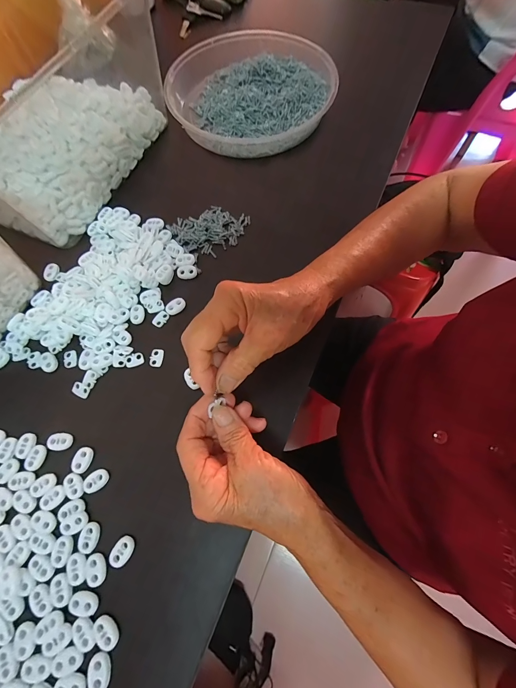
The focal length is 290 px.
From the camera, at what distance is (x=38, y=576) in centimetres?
24.0

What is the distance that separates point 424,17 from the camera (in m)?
0.543

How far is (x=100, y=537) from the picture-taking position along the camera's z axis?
0.251m

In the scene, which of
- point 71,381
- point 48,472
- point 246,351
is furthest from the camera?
point 71,381

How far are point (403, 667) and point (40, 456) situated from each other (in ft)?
1.106

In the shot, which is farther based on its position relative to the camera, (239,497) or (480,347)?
(480,347)

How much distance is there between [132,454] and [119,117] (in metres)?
0.411

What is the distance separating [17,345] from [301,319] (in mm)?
304

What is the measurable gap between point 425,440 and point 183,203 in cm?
40.5

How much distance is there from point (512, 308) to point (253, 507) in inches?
9.22

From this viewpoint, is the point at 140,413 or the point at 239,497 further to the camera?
the point at 140,413

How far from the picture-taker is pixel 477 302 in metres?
0.248

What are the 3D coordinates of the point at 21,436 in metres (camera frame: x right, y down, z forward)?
(-0.227, 0.088, 0.282)

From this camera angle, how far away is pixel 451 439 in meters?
0.245

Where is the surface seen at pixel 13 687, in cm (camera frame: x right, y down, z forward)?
(-17.9, 25.2, 21.6)

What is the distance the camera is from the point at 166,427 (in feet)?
0.939

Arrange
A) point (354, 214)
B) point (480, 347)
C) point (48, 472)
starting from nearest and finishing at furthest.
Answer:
point (480, 347) → point (48, 472) → point (354, 214)

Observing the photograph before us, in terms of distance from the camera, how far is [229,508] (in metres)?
0.190

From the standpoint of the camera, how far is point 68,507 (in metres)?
0.257

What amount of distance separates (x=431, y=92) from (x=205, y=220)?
918 millimetres

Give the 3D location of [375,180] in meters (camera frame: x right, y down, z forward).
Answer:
(0.159, -0.222, 0.400)

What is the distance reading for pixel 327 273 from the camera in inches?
9.14

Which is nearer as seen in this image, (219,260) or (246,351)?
(246,351)
